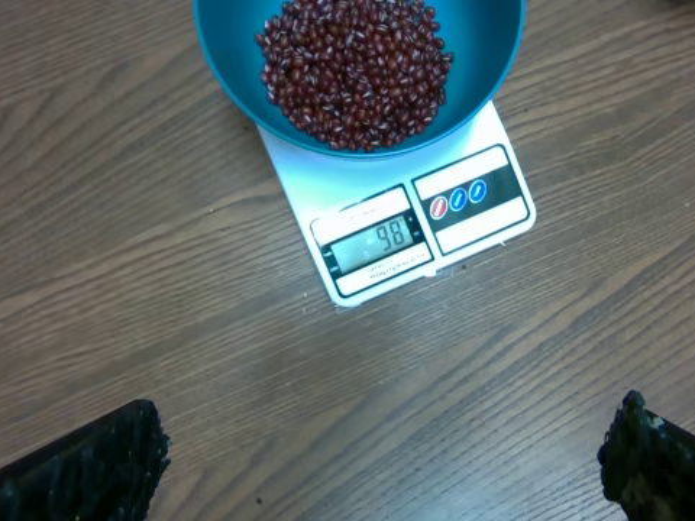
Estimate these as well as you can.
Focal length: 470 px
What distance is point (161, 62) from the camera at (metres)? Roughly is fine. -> 0.35 m.
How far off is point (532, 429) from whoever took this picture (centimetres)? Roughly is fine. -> 32 cm.
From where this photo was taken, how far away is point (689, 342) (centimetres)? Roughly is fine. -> 32 cm.
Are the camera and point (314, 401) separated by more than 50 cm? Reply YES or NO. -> NO.
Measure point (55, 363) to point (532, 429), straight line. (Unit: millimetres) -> 331 mm.
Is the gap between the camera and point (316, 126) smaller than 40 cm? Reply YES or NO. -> YES.
